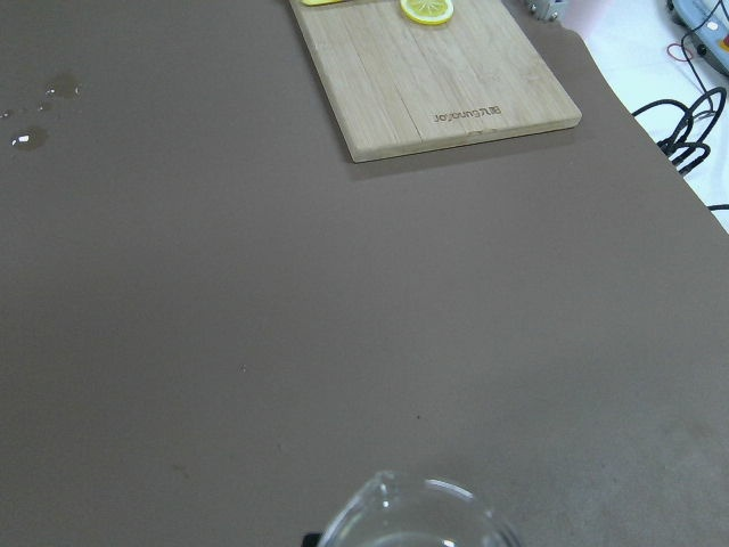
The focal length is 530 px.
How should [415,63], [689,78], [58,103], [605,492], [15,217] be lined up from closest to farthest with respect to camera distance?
[605,492]
[15,217]
[58,103]
[415,63]
[689,78]

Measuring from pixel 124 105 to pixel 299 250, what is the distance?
224mm

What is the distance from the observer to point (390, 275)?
1.379ft

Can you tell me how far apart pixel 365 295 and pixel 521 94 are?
27.8 centimetres

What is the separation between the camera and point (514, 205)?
1.551 ft

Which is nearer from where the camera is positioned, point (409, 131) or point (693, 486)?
point (693, 486)

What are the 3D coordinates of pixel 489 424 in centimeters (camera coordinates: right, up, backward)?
(8.6, -10.6, -36.6)

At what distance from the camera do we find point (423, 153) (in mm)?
494

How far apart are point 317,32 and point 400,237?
0.253 metres

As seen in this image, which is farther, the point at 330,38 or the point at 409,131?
the point at 330,38

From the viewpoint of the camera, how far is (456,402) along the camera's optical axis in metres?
0.371

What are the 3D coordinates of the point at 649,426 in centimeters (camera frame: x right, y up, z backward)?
(20.4, -11.1, -37.8)

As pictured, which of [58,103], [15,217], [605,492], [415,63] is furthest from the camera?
[415,63]

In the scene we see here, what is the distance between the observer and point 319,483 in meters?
0.334

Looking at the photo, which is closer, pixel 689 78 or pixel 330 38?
pixel 330 38

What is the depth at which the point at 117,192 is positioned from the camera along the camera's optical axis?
0.433m

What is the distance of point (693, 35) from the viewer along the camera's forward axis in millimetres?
811

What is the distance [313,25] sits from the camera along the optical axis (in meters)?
0.549

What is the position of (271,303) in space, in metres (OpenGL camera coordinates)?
(-0.071, -0.024, -0.395)

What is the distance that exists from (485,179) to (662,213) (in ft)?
0.548

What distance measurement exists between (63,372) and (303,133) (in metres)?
0.280

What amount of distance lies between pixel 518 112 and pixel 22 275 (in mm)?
449

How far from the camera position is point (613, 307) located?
0.428 m
